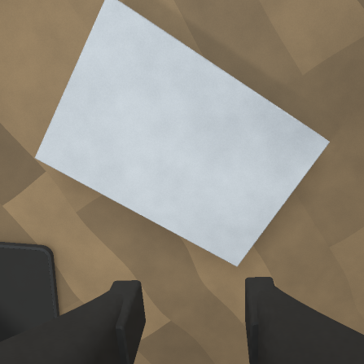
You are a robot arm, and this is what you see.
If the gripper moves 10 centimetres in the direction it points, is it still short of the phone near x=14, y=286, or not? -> yes
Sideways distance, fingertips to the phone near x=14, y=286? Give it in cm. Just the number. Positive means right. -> -18.7
